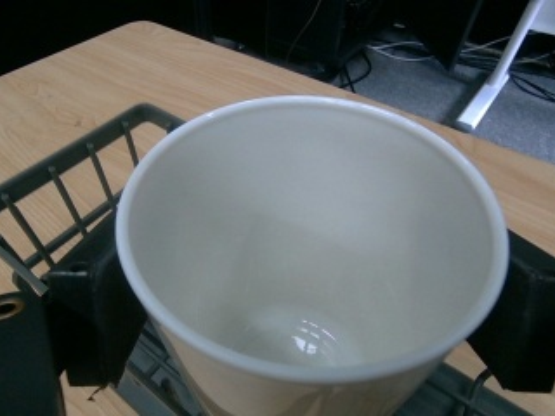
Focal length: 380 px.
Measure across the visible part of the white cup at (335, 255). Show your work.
Real span ≈ 6.2 cm
Edges: (118, 255), (507, 255)
Span in the image = 507 − 118 = 389 px
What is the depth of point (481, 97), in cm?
148.6
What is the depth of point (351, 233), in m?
0.102
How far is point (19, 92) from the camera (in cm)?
38.2
